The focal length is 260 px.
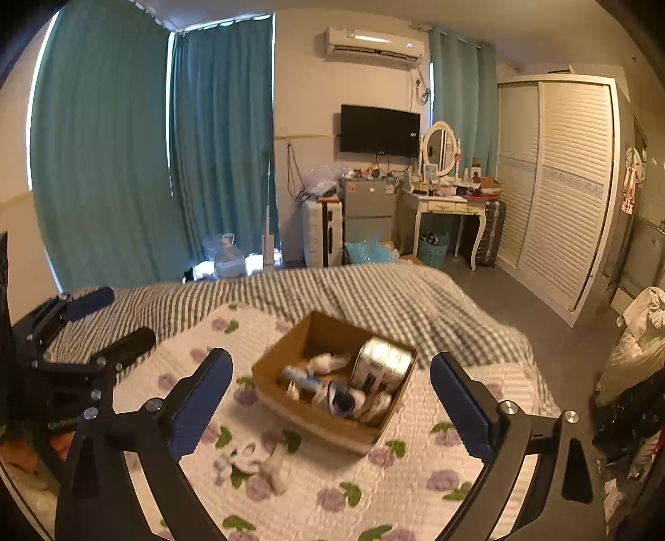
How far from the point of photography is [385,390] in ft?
1.281

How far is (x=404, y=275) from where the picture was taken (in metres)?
0.789

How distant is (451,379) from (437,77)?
2675 mm

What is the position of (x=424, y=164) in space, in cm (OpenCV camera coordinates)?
(84.5, -105.6, 206.8)

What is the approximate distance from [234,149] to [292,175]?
1.884 ft

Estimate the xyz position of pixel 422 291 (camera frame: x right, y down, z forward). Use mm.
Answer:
(259, 33, 705)

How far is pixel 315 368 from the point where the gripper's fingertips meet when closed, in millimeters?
381

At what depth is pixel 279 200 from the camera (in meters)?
2.141

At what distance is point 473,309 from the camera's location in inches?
22.60

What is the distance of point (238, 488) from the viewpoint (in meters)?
0.277

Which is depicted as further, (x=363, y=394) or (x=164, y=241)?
(x=164, y=241)

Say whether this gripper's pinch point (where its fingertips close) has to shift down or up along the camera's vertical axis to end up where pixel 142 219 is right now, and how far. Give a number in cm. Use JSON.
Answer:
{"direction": "up", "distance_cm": 44.1}

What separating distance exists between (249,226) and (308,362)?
195.9cm

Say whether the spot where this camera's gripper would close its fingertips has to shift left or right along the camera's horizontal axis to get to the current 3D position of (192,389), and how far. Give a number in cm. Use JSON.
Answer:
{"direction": "left", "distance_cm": 5.5}

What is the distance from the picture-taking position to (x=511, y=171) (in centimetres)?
195.8

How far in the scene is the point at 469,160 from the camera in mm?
2092

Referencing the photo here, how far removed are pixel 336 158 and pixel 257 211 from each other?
0.834 m

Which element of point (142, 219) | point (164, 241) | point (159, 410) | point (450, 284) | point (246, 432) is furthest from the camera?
point (164, 241)

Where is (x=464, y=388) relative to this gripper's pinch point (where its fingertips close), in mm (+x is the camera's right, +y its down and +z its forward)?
(52, 7, -42)

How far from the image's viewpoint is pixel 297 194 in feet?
6.986

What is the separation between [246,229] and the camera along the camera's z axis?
222.0 cm

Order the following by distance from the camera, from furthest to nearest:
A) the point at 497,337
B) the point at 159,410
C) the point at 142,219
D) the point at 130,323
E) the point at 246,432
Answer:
the point at 142,219
the point at 130,323
the point at 497,337
the point at 246,432
the point at 159,410

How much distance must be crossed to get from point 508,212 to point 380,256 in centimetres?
161.6

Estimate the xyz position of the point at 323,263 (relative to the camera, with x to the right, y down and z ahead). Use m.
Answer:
(-0.068, -0.133, 2.051)

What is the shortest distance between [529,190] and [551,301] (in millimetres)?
1033

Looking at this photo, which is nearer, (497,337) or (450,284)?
(497,337)

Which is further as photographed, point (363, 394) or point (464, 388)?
point (363, 394)
